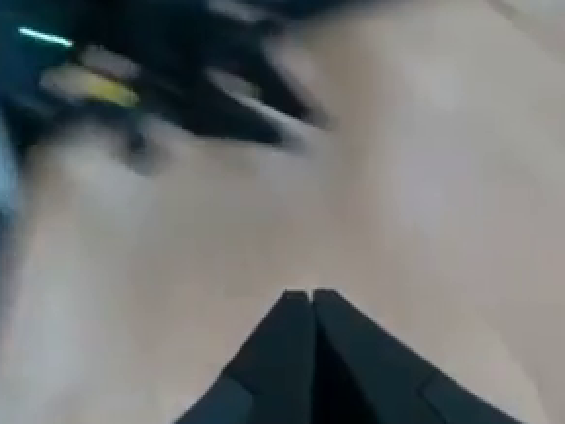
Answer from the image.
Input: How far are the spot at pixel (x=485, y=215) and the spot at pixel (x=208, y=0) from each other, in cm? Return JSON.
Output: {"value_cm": 22.6}
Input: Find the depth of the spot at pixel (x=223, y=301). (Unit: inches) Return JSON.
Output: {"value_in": 16.1}
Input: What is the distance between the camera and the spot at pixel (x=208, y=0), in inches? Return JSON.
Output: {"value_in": 16.7}
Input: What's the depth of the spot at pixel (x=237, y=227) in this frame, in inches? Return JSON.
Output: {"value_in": 18.2}
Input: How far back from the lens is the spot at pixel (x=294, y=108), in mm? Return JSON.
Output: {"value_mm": 450}
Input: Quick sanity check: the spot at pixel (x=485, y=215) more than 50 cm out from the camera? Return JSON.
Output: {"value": false}
